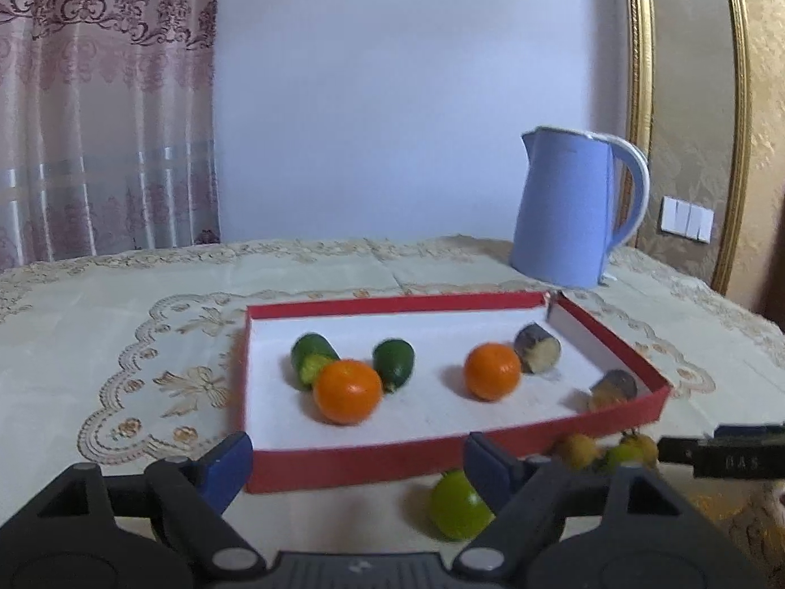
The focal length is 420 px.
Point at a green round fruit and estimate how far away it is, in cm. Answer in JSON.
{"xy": [395, 356], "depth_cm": 30.3}
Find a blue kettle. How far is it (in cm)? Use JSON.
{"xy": [564, 239], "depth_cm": 53.8}
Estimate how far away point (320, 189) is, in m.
1.216
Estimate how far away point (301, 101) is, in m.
1.105
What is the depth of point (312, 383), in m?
0.295
